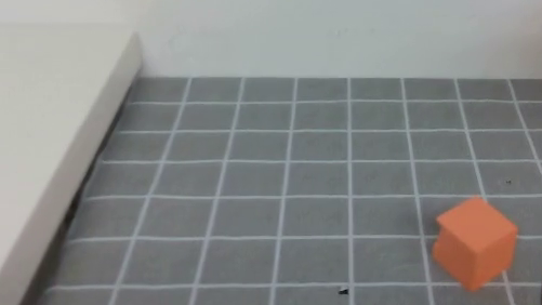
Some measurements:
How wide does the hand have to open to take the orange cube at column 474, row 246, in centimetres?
5 cm
